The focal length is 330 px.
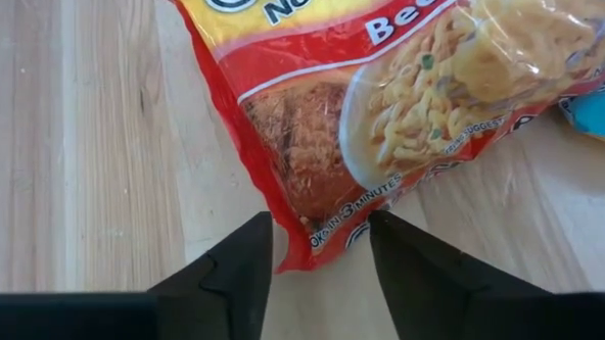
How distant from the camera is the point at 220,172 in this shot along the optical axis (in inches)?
5.06

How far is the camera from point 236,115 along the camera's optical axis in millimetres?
109

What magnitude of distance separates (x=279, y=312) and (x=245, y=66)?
0.272 ft

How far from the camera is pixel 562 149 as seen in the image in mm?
130

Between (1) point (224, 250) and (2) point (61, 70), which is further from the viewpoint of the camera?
(2) point (61, 70)

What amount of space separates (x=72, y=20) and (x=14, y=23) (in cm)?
2.7

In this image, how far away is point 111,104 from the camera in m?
0.138

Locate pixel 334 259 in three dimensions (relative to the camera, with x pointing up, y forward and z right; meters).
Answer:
(-0.032, 0.118, 0.011)

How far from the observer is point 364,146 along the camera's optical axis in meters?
0.094

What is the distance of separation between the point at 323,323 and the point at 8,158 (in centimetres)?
14.0

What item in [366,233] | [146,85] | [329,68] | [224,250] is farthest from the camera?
[146,85]

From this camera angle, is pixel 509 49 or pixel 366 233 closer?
pixel 509 49

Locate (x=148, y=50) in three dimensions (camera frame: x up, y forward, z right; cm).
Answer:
(5.4, 14.6, -6.9)

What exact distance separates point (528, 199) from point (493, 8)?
0.073m

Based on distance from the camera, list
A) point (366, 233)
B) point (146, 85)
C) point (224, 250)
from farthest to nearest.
point (146, 85), point (366, 233), point (224, 250)

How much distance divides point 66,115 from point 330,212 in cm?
12.0

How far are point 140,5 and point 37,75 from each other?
0.182ft

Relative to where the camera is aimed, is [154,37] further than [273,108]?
Yes

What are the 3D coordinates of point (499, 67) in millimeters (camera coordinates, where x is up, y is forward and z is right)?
(27, 88, 52)

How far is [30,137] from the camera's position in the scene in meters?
0.134

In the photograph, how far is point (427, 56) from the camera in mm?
90

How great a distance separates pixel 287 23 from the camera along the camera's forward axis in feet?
0.340

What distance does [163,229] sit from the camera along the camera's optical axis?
0.400ft
